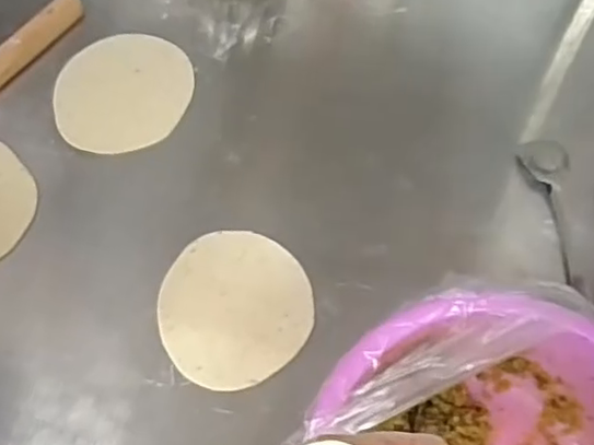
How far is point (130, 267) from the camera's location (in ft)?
2.054

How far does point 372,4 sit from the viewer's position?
91.6cm

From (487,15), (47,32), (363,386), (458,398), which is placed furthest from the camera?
(487,15)

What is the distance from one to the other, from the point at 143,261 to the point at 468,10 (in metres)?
0.556

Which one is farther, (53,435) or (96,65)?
(96,65)

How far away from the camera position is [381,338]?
495mm

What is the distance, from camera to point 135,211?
0.641 metres

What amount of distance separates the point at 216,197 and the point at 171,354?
0.160 meters

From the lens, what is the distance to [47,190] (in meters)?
0.643

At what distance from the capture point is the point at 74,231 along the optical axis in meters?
0.636

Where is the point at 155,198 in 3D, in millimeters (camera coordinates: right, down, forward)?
(-133, -23, 649)

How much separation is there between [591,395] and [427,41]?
0.560 metres

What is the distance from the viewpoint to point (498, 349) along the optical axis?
0.502 m

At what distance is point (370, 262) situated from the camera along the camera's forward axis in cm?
62.0

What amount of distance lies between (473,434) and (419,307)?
0.396ft

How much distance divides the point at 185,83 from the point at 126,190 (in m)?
0.127

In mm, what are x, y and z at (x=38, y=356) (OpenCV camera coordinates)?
(-223, 116, 592)

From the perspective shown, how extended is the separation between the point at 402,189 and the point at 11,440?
40.8cm

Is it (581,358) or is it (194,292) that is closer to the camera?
(581,358)

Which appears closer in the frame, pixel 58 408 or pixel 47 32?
pixel 58 408

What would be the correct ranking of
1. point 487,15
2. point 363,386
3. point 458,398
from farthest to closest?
1. point 487,15
2. point 458,398
3. point 363,386

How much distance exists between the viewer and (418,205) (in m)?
0.653

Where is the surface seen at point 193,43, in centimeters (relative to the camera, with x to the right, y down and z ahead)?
(-10.9, -18.8, 72.2)
